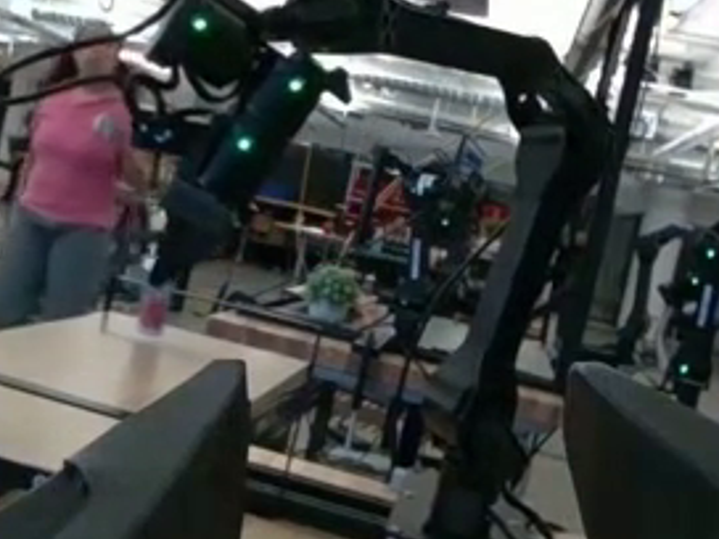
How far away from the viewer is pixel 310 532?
0.746 meters

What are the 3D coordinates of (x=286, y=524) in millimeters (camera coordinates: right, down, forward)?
(-64, 223, 754)

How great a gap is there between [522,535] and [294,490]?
0.213 meters

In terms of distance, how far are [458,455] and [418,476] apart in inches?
5.76

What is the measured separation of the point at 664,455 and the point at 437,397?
2.187 ft

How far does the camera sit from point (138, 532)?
6.4 centimetres

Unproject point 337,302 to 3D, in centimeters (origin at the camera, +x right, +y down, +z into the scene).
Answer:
(-5.4, 7.7, 201.7)

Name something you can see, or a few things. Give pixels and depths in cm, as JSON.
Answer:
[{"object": "table", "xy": [64, 360], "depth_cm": 55.2}]

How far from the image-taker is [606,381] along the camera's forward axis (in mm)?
98

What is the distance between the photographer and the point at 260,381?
2.054 feet

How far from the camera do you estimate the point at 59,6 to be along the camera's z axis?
4.920 metres

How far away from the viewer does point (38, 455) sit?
0.381m

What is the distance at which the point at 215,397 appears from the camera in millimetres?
92

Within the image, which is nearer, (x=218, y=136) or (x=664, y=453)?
(x=664, y=453)

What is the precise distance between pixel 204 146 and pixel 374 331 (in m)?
1.151

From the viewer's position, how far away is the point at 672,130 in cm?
462.0
